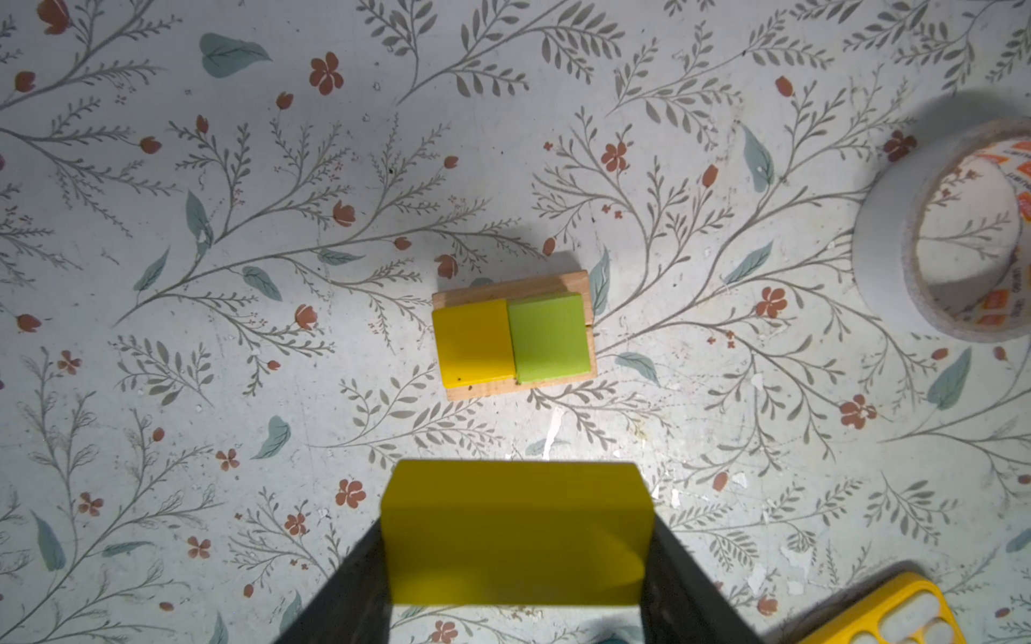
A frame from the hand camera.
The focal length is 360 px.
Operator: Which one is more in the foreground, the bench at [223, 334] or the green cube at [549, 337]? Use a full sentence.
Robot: Comparing the bench and the green cube at [549, 337], the smaller distance from the camera belongs to the green cube.
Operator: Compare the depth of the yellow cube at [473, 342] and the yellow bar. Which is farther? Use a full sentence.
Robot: Of the yellow cube at [473, 342] and the yellow bar, the one farther from the camera is the yellow cube.
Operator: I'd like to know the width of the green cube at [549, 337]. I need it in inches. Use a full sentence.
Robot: The green cube at [549, 337] measures 1.2 in across.
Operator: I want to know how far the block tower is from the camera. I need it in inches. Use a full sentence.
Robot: The distance from the camera to the block tower comes out to 5.7 in.
